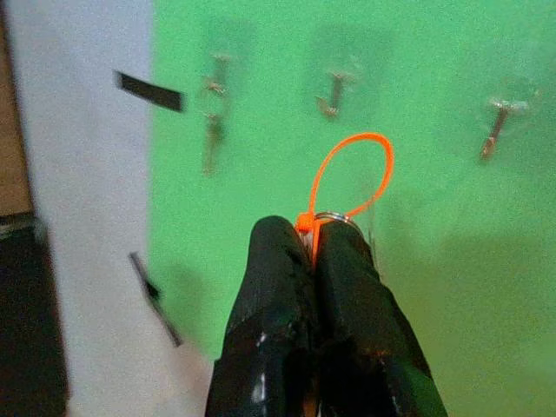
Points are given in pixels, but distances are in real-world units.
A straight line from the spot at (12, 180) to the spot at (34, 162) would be 4.4 cm long.
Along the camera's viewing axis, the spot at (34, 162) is 54.1 cm out.
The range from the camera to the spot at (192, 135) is 28.7 cm.
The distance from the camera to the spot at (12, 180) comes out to 54.1 cm.
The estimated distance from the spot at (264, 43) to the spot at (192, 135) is 10.0 cm.
